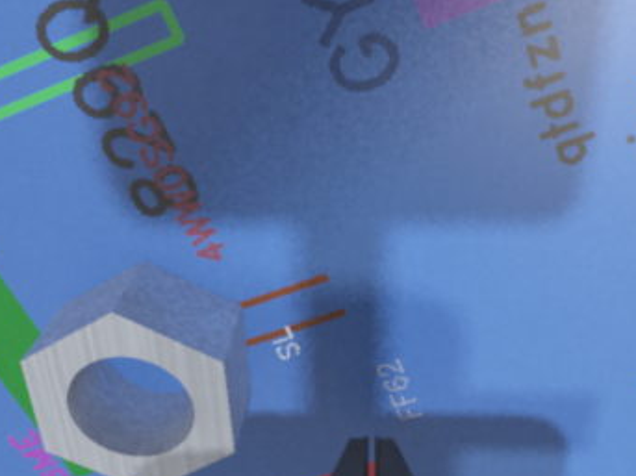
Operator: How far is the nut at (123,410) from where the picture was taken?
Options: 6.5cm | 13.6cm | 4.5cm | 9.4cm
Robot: 13.6cm
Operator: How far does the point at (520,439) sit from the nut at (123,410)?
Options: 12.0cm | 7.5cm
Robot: 7.5cm
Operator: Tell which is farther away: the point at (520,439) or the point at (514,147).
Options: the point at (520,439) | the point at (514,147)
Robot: the point at (520,439)
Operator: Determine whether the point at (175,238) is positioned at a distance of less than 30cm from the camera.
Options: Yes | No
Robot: Yes
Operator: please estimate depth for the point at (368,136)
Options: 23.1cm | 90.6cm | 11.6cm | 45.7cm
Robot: 11.6cm
